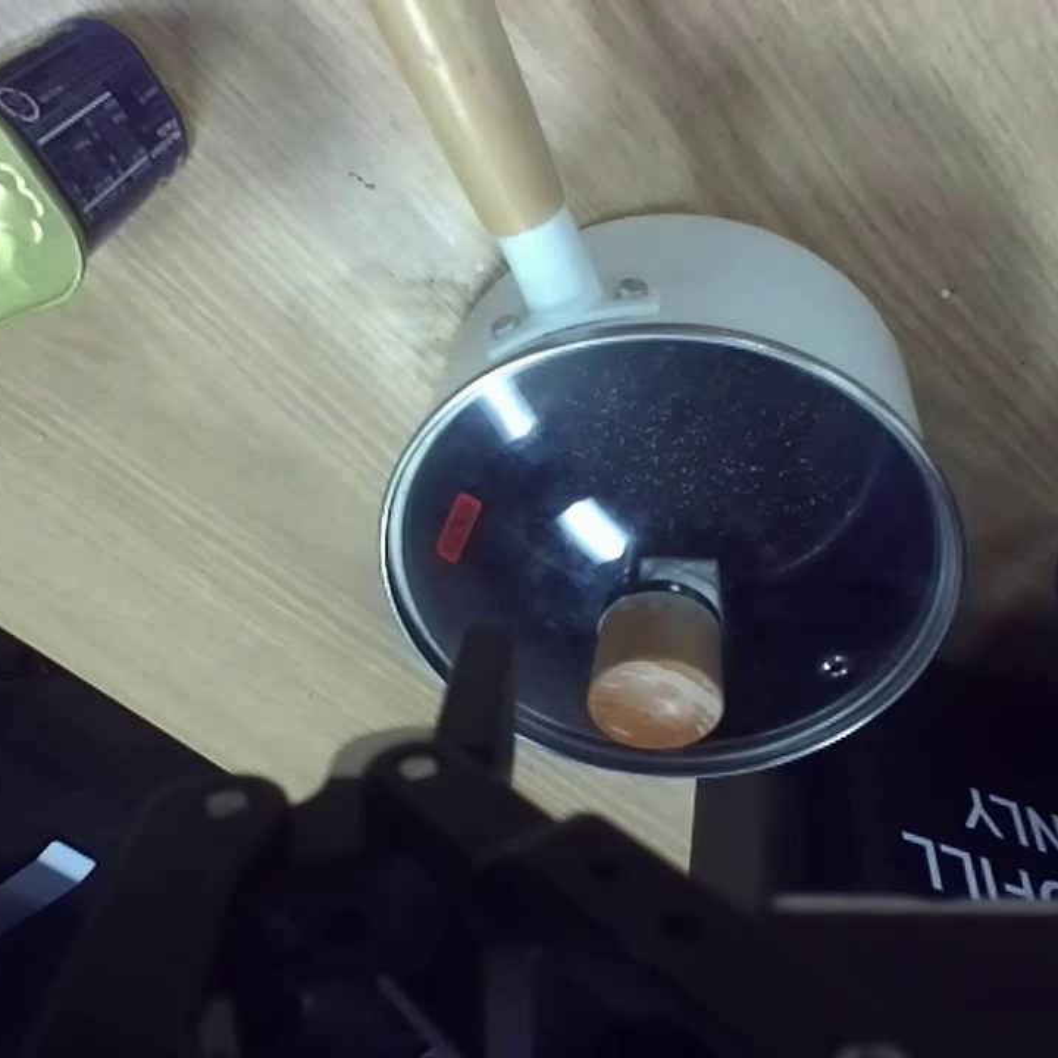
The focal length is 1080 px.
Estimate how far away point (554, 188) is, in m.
0.258
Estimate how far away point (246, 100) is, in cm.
32.1
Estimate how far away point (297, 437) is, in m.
0.398
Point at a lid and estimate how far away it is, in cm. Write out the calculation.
Position in the image: (667, 457)
Endpoints: (385, 551), (960, 551)
Size in the image = 960 - 385 = 575 px
Actual size ≈ 16.5 cm
Depth = focal length * actual size / size in the image = 1080 * 16.5 / 575 = 31.0 cm
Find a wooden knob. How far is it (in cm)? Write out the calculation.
Position in the image: (654, 692)
Endpoints: (655, 591), (655, 748)
Size in the image = 748 - 591 = 157 px
Actual size ≈ 4.4 cm
Depth = focal length * actual size / size in the image = 1080 * 4.4 / 157 = 30.3 cm
